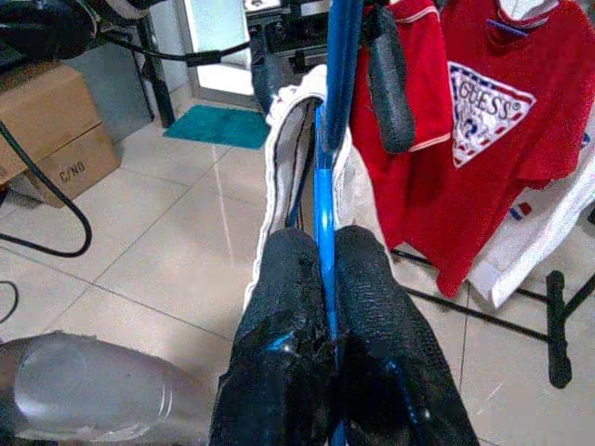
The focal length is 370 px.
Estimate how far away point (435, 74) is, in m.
0.684
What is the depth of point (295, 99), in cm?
13.1
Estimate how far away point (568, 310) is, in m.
0.929
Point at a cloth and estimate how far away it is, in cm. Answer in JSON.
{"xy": [522, 104], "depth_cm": 68.6}
